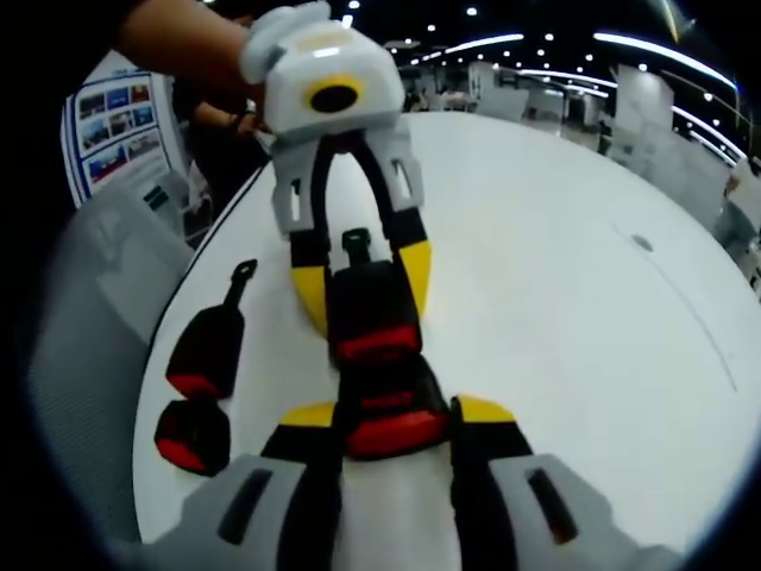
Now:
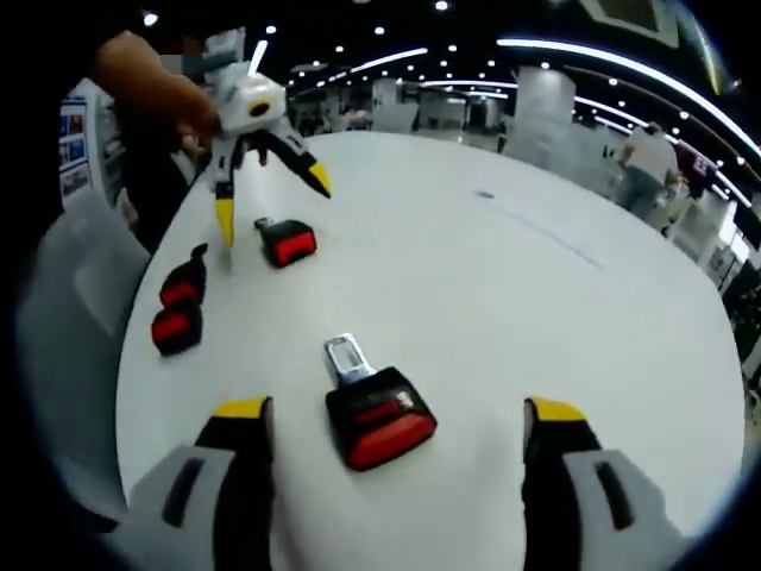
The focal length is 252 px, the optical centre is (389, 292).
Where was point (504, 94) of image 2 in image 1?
[604, 92]
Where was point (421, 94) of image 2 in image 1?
[519, 82]
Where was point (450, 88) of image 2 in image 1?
[547, 79]
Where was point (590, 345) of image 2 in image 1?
out of view
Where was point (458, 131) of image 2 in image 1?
[556, 124]
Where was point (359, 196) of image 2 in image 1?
[491, 213]
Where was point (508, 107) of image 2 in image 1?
[608, 107]
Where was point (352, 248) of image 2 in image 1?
[496, 340]
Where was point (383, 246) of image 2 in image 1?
[545, 346]
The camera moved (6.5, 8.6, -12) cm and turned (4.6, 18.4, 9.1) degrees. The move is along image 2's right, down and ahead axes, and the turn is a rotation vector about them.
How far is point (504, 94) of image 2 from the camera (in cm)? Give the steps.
Same point in image 1: (604, 92)
Lens distortion: too large to triangulate
Depth ≈ 355.0 cm
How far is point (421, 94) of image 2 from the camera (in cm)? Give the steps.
Same point in image 1: (519, 82)
Lens distortion: too large to triangulate
Depth ≈ 432.0 cm
